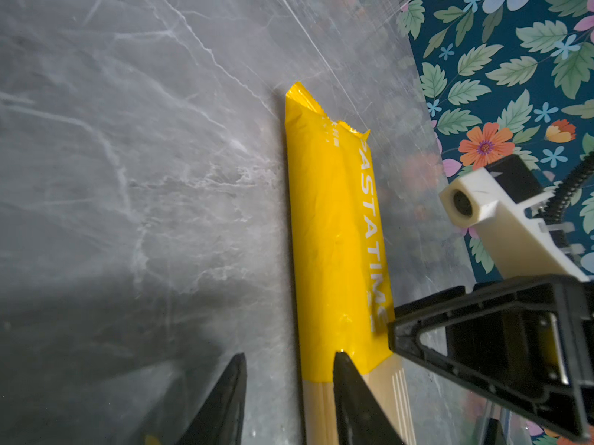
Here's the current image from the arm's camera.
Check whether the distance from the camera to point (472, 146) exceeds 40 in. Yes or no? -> no
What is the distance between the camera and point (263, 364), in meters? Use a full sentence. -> The distance from the camera to point (263, 364) is 0.120 m.
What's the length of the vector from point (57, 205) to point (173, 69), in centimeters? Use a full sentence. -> Point (173, 69) lies at a distance from point (57, 205) of about 7.9 cm.
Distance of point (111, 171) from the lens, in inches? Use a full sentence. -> The depth of point (111, 171) is 3.7 in.
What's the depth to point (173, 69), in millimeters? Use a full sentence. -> The camera sees point (173, 69) at a depth of 121 mm.
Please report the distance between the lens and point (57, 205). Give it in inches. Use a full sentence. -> Point (57, 205) is at a depth of 3.1 in.
